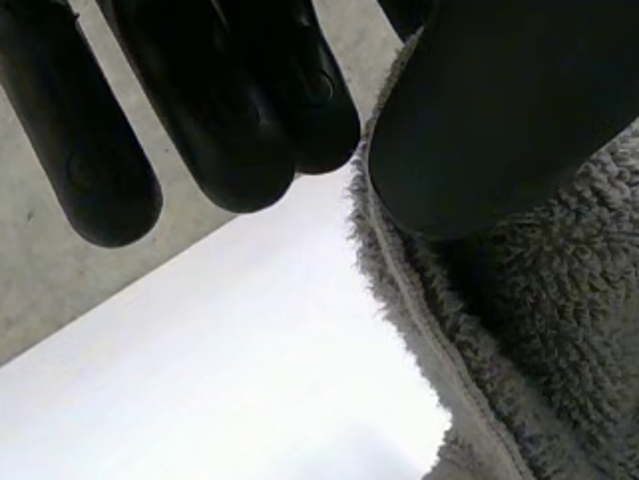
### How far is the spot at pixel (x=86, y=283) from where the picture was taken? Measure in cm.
70.6 cm.

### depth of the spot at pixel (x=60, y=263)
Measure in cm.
I'd say 69.4 cm.

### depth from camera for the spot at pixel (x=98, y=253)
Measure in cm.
The camera is 70.5 cm from the spot at pixel (x=98, y=253).

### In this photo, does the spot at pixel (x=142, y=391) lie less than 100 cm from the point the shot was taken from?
Yes

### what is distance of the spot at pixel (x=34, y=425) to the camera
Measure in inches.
It's roughly 22.0 in from the lens.

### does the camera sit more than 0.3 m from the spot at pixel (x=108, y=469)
Yes

